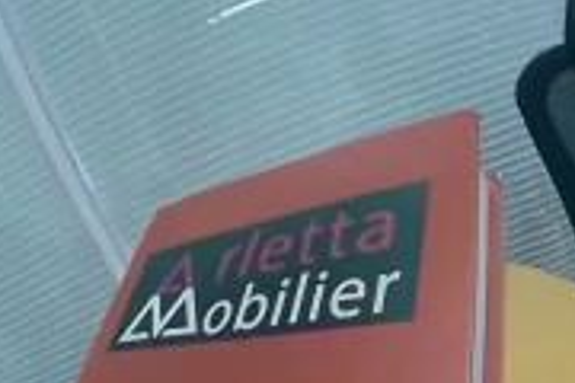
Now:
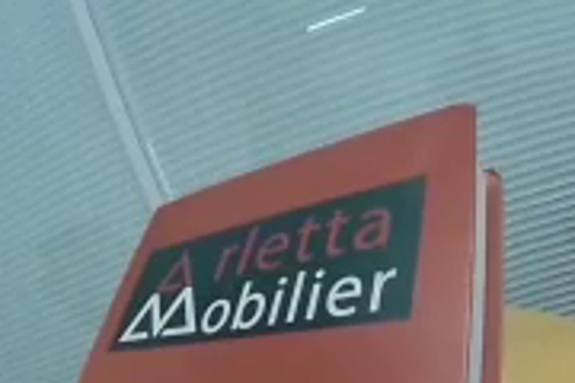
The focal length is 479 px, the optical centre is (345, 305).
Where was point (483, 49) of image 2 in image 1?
[393, 20]
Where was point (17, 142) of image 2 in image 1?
out of view
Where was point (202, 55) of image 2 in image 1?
[115, 44]
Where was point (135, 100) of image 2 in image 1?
[49, 94]
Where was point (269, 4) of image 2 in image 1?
out of view
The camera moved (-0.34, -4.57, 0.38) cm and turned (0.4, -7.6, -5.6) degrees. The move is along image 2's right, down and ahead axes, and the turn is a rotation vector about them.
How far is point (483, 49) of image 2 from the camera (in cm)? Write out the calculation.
In image 1: (393, 20)
Lens distortion: too large to triangulate
Estimated depth ≈ 83.6 cm
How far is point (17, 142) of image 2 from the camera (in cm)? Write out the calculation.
In image 1: out of view, so can't triangulate
Estimated depth ≈ 91.4 cm
